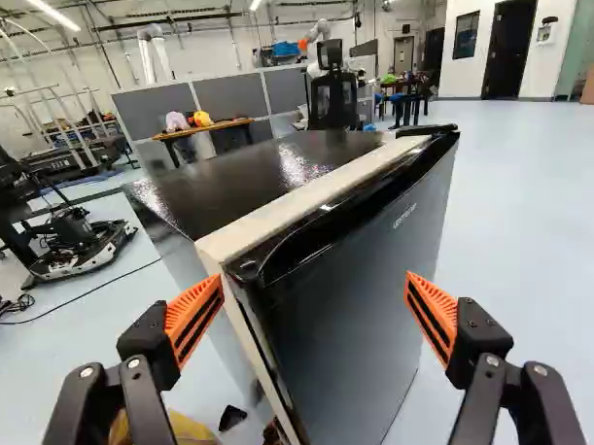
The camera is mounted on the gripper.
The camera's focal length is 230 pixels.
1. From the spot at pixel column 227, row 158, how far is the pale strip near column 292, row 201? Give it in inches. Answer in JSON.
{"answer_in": 10.6}
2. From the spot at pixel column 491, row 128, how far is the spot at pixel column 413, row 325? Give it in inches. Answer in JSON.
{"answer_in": 163.4}
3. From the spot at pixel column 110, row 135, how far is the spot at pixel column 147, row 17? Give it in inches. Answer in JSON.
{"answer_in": 98.9}
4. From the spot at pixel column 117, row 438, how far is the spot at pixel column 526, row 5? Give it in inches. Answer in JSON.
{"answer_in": 306.8}
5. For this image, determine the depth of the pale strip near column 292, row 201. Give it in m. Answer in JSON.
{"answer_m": 0.234}
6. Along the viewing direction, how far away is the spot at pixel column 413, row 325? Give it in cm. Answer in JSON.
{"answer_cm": 51.8}
